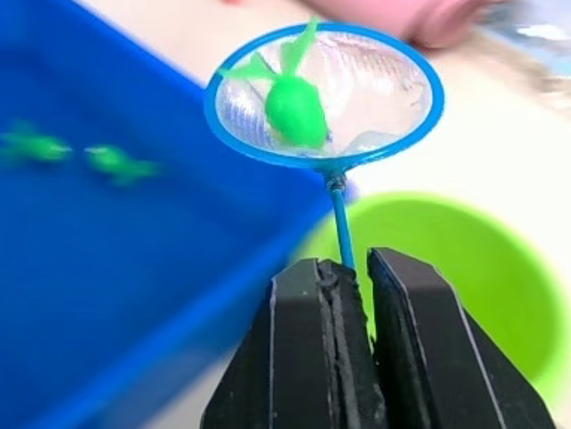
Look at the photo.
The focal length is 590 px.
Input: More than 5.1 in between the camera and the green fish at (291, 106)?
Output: Yes.
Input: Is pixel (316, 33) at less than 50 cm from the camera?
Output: Yes.
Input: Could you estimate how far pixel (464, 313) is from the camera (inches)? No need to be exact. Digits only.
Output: 3
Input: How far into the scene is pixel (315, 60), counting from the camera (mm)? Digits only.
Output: 195
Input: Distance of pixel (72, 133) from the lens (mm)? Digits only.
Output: 371
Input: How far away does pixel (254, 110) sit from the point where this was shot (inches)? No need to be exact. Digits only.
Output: 7
